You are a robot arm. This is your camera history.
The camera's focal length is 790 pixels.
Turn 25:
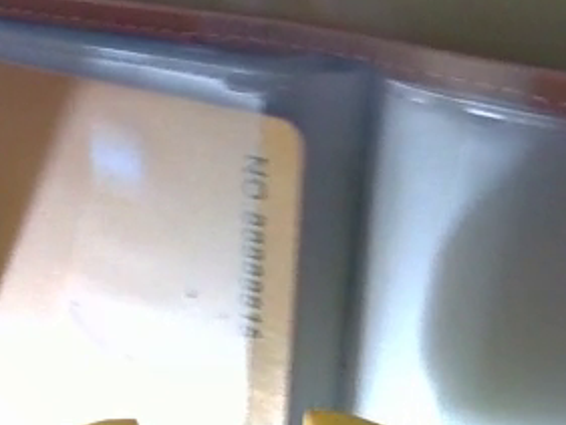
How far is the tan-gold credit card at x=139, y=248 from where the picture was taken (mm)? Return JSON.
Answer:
{"value_mm": 105}
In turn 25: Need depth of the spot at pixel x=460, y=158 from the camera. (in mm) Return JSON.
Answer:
{"value_mm": 84}
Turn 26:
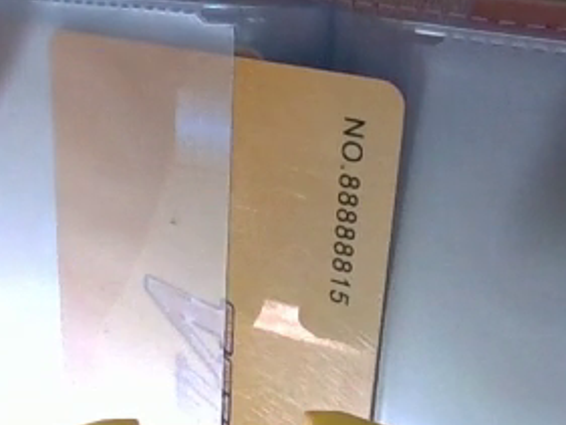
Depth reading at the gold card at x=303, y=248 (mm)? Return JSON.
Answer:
{"value_mm": 102}
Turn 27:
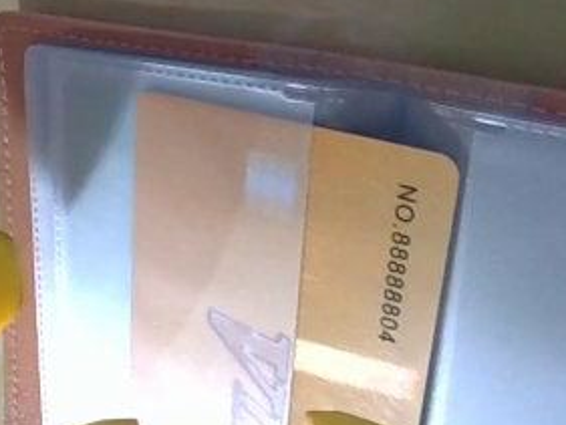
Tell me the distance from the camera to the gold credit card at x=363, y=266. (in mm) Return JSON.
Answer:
{"value_mm": 117}
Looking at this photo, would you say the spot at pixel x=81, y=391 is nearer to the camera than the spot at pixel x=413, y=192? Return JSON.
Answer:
{"value": false}
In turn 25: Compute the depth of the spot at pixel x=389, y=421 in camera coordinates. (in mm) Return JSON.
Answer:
{"value_mm": 102}
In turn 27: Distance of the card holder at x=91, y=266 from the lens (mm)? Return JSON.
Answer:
{"value_mm": 146}
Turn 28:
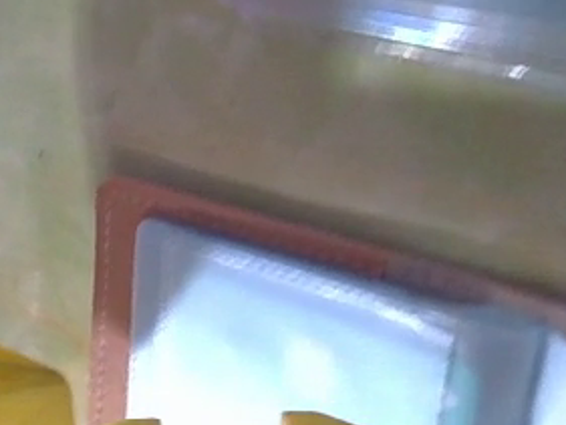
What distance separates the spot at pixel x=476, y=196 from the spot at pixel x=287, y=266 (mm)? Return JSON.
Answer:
{"value_mm": 32}
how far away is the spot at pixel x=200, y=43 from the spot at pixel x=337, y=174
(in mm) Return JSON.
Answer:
{"value_mm": 34}
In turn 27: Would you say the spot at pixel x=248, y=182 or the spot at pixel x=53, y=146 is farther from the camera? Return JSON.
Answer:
{"value": "spot at pixel x=53, y=146"}
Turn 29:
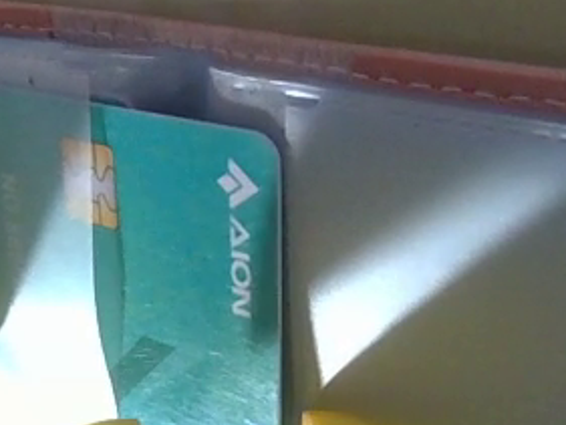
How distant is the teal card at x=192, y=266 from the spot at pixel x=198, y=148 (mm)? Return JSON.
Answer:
{"value_mm": 16}
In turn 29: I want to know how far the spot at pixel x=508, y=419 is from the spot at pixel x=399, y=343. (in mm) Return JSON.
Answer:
{"value_mm": 14}
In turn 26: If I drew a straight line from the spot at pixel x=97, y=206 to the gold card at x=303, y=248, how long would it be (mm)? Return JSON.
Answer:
{"value_mm": 34}
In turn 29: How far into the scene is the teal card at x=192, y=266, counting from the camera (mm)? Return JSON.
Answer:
{"value_mm": 97}
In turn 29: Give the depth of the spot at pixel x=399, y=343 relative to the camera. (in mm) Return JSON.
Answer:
{"value_mm": 91}
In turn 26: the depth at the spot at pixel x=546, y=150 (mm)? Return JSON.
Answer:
{"value_mm": 86}
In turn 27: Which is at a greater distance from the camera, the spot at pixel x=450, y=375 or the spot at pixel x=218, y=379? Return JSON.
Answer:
{"value": "spot at pixel x=218, y=379"}
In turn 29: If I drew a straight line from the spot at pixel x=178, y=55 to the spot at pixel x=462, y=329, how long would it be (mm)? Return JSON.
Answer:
{"value_mm": 44}
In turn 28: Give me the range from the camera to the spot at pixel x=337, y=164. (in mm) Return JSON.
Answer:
{"value_mm": 130}
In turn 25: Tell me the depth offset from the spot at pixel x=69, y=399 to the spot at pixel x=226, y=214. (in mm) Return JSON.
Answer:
{"value_mm": -29}
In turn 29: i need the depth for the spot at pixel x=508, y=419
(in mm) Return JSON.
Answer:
{"value_mm": 89}
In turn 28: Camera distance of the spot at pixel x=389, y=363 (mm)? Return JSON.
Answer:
{"value_mm": 119}
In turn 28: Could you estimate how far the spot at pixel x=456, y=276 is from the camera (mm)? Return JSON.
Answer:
{"value_mm": 124}
